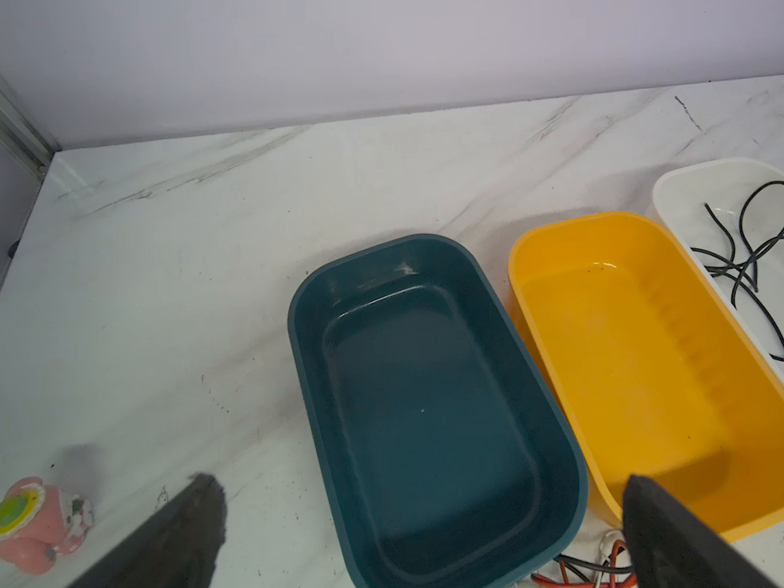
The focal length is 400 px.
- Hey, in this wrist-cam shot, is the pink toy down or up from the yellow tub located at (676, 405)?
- down
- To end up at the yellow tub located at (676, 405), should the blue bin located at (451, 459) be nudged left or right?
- right
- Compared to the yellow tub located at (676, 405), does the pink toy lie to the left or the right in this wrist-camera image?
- left
